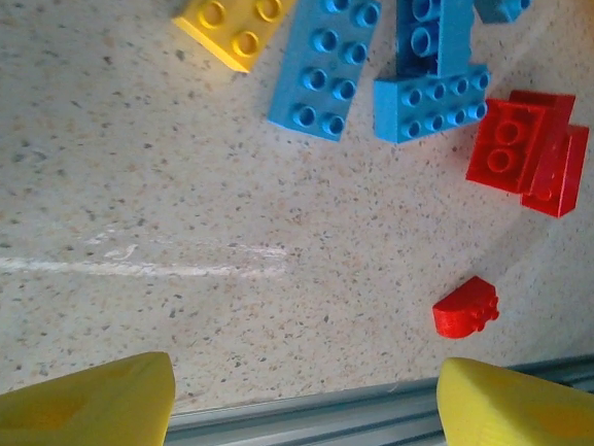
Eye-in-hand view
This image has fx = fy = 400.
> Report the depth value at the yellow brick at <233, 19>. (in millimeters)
151
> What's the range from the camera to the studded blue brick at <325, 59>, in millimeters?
173
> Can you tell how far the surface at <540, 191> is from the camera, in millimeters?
280
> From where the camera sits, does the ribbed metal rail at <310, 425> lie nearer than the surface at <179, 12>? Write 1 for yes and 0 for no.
0
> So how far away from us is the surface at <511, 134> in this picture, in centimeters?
22.6
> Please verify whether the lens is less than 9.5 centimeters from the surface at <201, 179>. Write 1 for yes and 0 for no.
0
